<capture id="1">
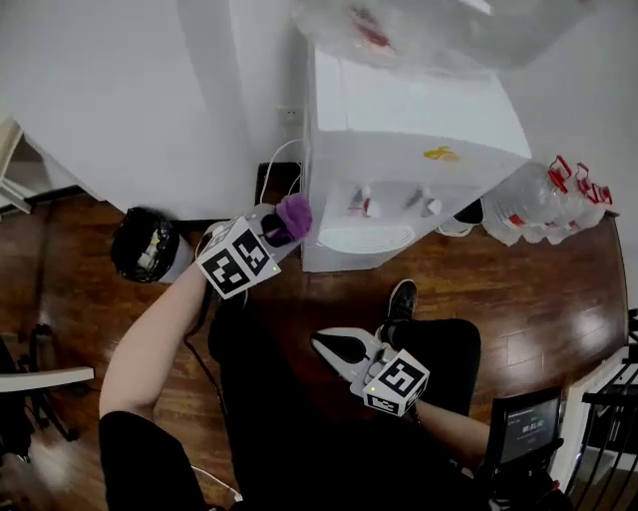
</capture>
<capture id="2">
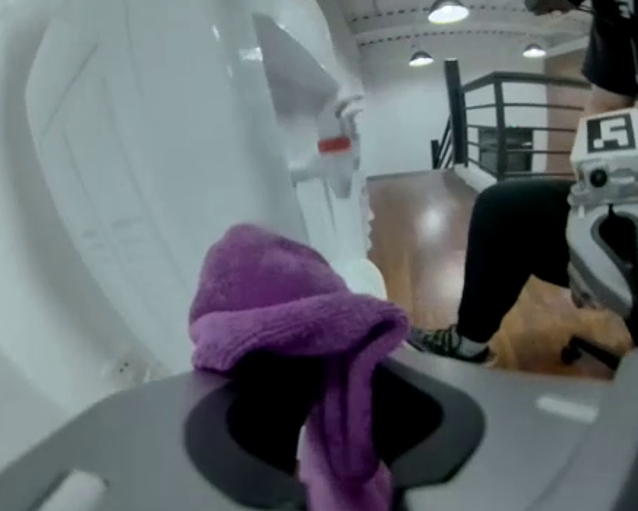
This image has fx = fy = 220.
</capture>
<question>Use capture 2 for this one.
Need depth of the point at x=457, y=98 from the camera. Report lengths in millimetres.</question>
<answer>roughly 1660 mm</answer>
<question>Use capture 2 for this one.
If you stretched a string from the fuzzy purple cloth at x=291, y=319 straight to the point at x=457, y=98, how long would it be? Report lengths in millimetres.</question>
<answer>roughly 2666 mm</answer>
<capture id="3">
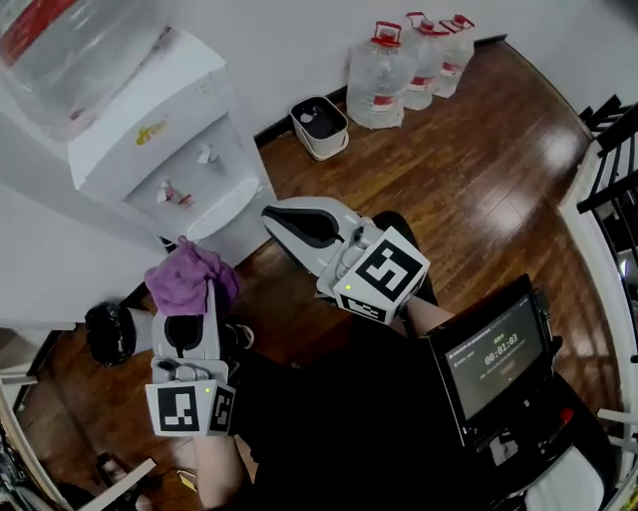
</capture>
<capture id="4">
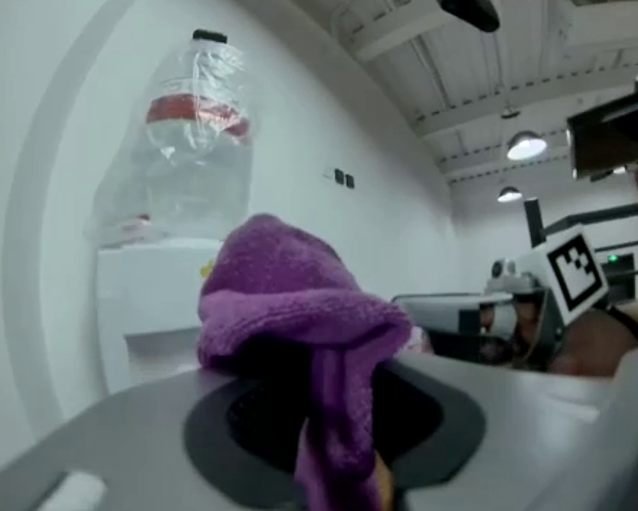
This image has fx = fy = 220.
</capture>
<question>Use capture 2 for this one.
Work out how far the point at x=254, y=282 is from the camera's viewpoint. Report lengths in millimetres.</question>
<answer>roughly 88 mm</answer>
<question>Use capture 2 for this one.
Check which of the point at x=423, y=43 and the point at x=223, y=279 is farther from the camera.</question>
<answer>the point at x=423, y=43</answer>
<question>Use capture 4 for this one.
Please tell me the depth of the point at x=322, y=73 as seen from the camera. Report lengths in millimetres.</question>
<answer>roughly 1265 mm</answer>
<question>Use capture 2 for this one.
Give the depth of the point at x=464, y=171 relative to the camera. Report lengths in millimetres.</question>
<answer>roughly 1945 mm</answer>
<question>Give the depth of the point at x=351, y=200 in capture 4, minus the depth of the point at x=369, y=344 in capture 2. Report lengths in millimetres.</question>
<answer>1254 mm</answer>
